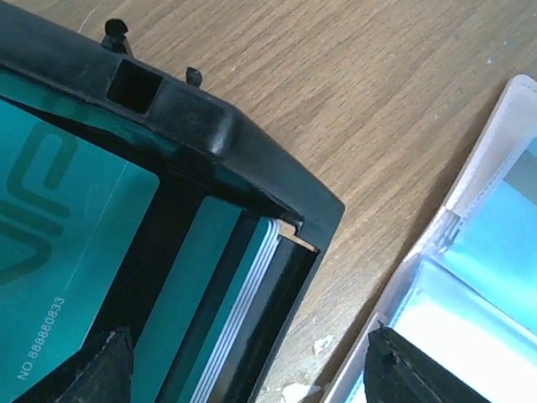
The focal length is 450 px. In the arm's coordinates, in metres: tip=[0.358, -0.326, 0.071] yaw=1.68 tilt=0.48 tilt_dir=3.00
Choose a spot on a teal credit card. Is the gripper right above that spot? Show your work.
Teal credit card: at (14, 219)
Spot straight below the gripper: (244, 348)
Offset right in the picture ~ -0.063 m
Offset up in the picture ~ 0.029 m
Picture right, in the arm's axes = (cos(yaw), sin(yaw)) = (cos(1.68), sin(1.68)) = (-0.109, 0.994)
Picture up, in the arm's axes = (-sin(yaw), cos(yaw)) = (-0.994, -0.109)
Move = offset right * picture right + offset up * picture up = -0.063 * (-0.109, 0.994) + 0.029 * (-0.994, -0.109) = (-0.022, -0.066) m
New position = tip + move = (0.358, -0.326) + (-0.022, -0.066) = (0.336, -0.392) m
Length of the move = sqrt((-0.022)**2 + (-0.066)**2) = 0.070 m
Lined up (within 0.02 m)? 0.070 >= 0.02, so no
